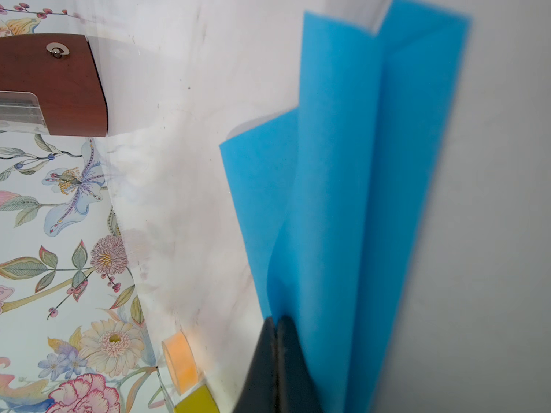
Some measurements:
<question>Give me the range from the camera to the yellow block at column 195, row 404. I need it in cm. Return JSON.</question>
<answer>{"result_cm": 22.0}</answer>
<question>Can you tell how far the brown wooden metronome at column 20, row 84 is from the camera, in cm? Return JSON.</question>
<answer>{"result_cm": 26.8}</answer>
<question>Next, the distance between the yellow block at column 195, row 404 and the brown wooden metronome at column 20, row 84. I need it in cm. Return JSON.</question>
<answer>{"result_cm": 36.4}</answer>
